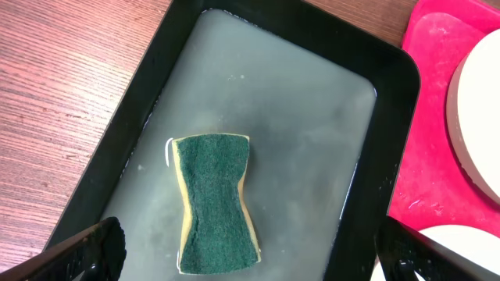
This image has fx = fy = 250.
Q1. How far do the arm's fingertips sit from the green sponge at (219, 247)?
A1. 3.0 inches

